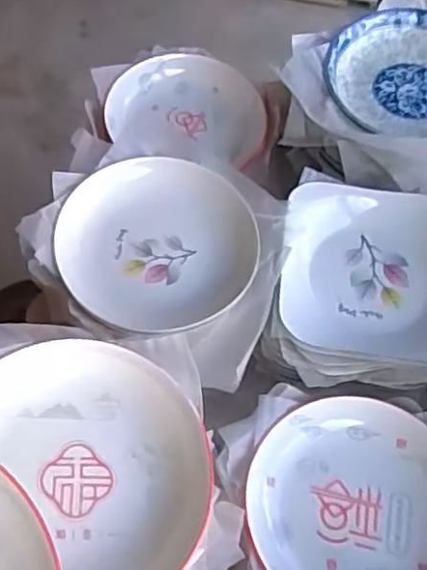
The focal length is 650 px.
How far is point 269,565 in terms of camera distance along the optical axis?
22.05 inches

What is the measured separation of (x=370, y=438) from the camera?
2.076 ft

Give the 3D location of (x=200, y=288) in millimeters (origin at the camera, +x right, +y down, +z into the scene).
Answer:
(-16, 3, 633)

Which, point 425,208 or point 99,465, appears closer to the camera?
point 99,465

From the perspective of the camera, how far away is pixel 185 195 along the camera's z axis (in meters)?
0.674

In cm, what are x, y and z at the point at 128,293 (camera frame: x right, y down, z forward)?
(-8.6, 0.8, 63.2)

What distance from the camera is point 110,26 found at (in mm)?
1763

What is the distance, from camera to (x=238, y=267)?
644 millimetres

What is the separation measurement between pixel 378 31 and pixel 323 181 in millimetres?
248

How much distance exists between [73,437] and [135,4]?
62.28 inches

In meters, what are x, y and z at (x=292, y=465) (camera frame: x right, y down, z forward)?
(0.069, 0.166, 0.611)

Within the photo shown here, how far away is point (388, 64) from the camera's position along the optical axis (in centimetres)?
81.8

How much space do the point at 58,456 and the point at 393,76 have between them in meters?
0.594

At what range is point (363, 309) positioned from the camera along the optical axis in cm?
65.4

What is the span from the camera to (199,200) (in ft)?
2.211

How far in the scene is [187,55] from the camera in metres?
0.841

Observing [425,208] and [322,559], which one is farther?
[425,208]

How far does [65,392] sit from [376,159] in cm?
41.5

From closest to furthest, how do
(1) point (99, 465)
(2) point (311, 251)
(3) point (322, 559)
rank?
(1) point (99, 465)
(3) point (322, 559)
(2) point (311, 251)

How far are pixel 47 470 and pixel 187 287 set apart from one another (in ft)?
0.752

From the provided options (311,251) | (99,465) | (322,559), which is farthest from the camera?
(311,251)

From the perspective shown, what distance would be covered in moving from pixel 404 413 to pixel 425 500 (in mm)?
79
